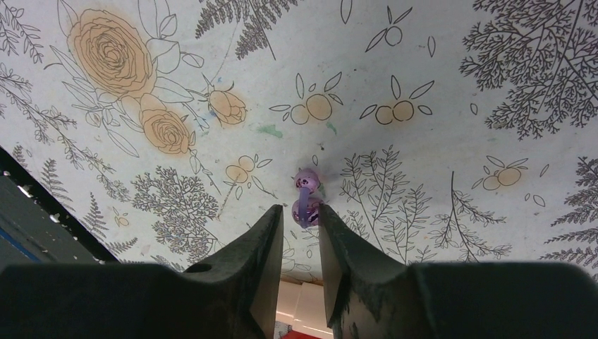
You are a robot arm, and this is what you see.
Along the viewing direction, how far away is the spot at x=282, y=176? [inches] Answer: Around 6.4 inches
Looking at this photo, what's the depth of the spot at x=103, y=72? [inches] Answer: Around 5.7 inches
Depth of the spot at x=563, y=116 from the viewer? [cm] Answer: Around 12.3 centimetres
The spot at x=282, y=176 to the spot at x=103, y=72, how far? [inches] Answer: Around 4.0 inches
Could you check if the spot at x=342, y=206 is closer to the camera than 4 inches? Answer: No
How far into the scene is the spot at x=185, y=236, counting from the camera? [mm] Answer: Around 207 millimetres
